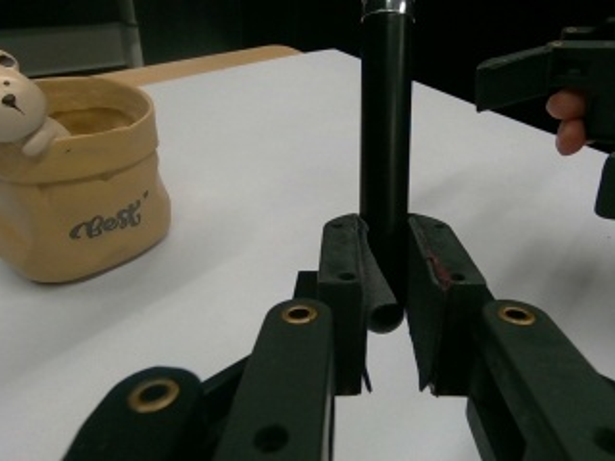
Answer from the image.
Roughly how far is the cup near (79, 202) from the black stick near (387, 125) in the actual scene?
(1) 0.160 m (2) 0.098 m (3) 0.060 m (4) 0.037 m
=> 1
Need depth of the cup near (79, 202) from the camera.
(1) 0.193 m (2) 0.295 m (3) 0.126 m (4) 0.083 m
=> 1
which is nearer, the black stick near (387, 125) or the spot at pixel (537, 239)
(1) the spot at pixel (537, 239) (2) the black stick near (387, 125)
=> 2
